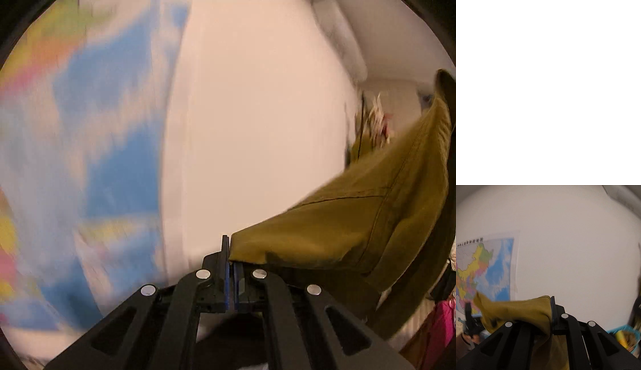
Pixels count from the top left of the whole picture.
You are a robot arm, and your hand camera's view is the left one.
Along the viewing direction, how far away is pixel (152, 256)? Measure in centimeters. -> Roughly 14.5 centimeters.
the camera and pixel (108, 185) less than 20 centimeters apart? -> Yes.
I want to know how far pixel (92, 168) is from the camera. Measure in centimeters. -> Roughly 9.5 centimeters.
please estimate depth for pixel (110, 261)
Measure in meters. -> Roughly 0.118 meters.
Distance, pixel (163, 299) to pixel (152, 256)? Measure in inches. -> Roughly 3.6 inches.
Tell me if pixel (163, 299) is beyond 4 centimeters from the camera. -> Yes.
